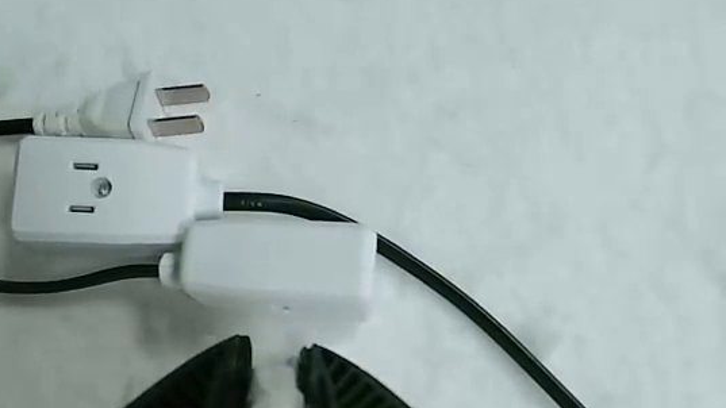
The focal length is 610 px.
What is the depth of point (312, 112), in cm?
18.8
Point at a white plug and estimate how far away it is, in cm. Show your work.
Location: (246, 262)
Edges: (163, 256), (373, 272)
Apparent span = √((373 - 163)² + (272 - 256)²) = 211 px
Physical span ≈ 5.6 cm
Depth = focal length × physical span / apparent span = 610 × 5.6 / 211 = 16.2 cm
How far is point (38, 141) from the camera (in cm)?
16.4
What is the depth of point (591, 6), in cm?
19.3
